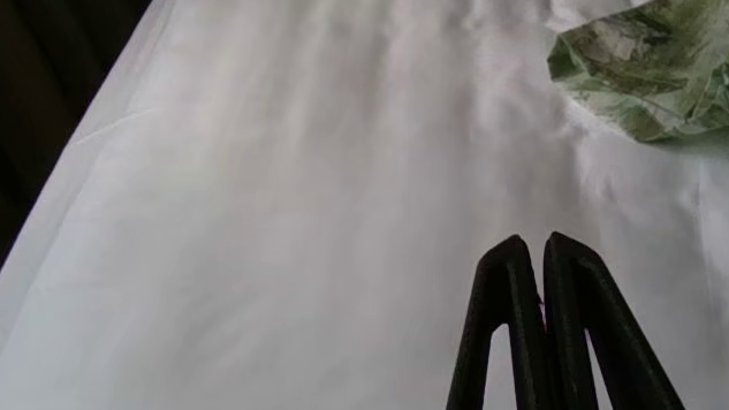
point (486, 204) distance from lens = 43.1 centimetres.
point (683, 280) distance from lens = 36.8 centimetres.
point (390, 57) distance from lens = 56.4 centimetres.
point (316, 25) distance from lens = 60.4 centimetres.
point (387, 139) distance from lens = 48.4 centimetres.
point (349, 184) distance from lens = 45.2 centimetres.
